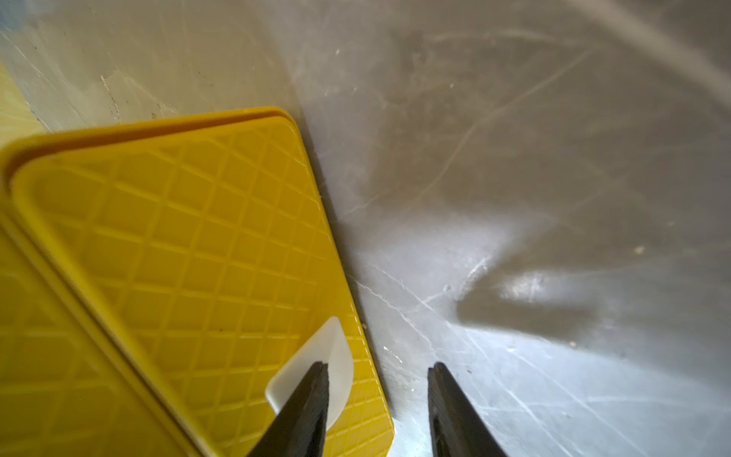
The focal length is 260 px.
- In the actual world, the drawer at (x=198, y=237) is how far from the white handle at (x=336, y=340)? [inches]
- 2.6 inches
- Checking: how far is the spot at (x=340, y=141) from the spot at (x=505, y=111)? [inches]
- 2.2 inches
- The drawer at (x=198, y=237): more than 1.8 inches from the lens or not? True or false?
- true
- I need the actual distance from the spot at (x=372, y=414) to the spot at (x=180, y=368), not the on-screen one. [inches]
- 4.3 inches
- Which is closest to the camera between the white handle at (x=336, y=340) and the spot at (x=180, y=368)?
- the spot at (x=180, y=368)
- What depth would a depth sensor at the camera report for the spot at (x=230, y=333)? [inches]
- 3.2 inches
- I'd like the distance from the camera to the spot at (x=505, y=111). [inches]
- 2.5 inches
